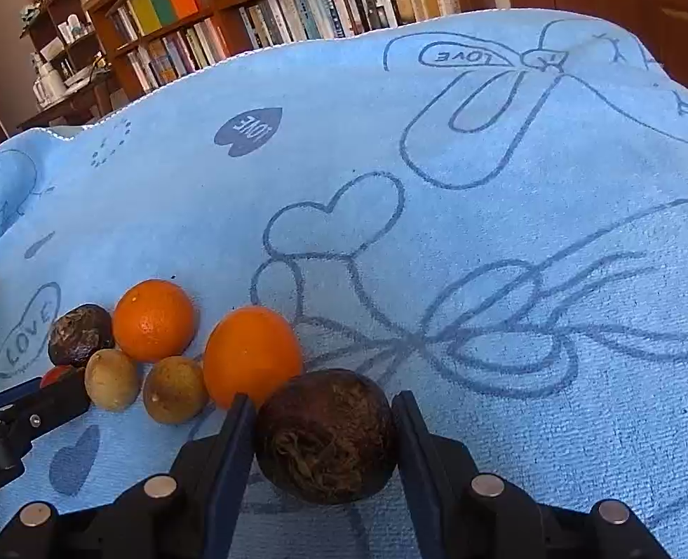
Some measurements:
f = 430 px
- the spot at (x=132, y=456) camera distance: 0.154 meters
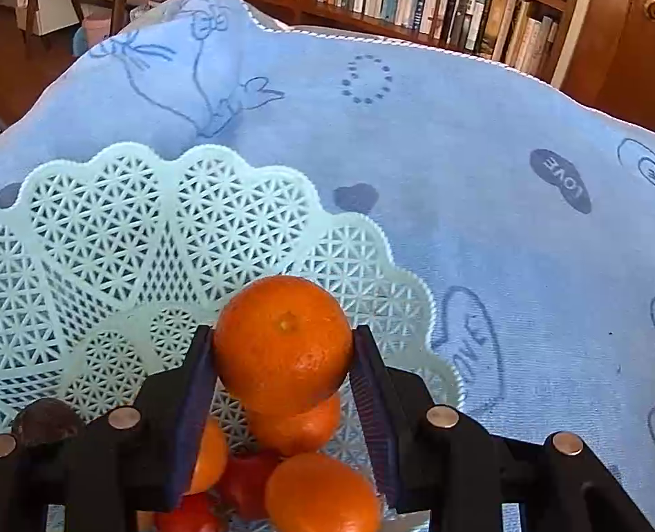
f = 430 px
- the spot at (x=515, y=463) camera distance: 0.074 meters
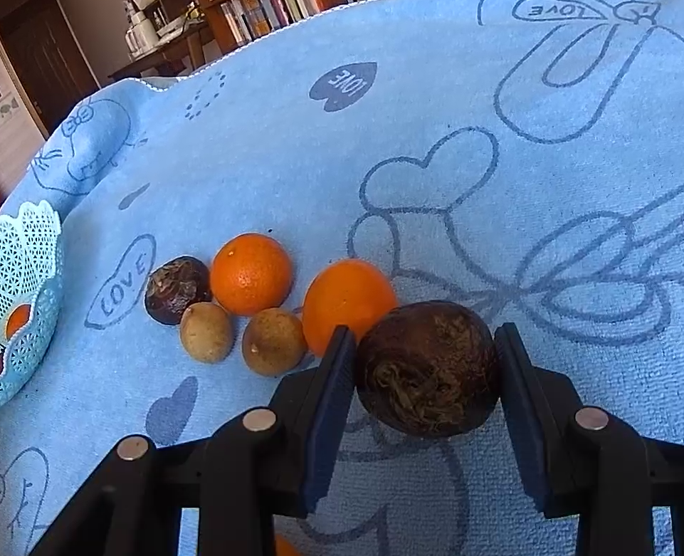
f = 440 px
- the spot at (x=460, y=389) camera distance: 0.101 meters
